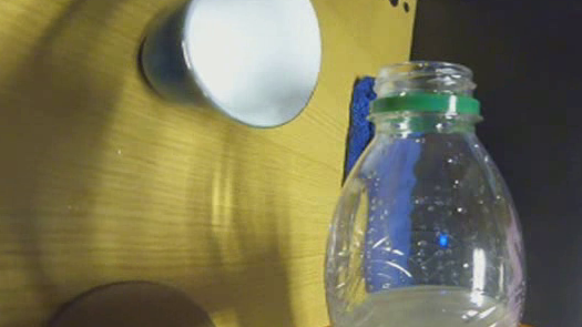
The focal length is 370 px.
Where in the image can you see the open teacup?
[236,43]

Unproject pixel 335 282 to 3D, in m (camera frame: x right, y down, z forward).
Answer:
(0.012, 0.041, 0.106)

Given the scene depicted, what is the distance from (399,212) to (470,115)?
0.040 metres

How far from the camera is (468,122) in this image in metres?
0.100

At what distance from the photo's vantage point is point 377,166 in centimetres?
10.3

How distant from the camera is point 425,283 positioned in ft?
0.288

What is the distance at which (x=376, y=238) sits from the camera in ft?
0.318

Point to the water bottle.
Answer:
[425,232]

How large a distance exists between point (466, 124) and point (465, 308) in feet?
0.202

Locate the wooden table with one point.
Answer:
(47, 154)

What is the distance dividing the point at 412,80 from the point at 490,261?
0.064 m

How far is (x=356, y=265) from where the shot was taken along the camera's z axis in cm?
9.9

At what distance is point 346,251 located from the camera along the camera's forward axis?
10.3cm

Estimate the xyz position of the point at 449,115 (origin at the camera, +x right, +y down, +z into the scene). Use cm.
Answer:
(4.5, -1.7, 9.8)

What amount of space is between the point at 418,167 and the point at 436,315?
4.7cm

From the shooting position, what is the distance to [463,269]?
0.281 feet

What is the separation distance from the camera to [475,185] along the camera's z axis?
0.302 ft
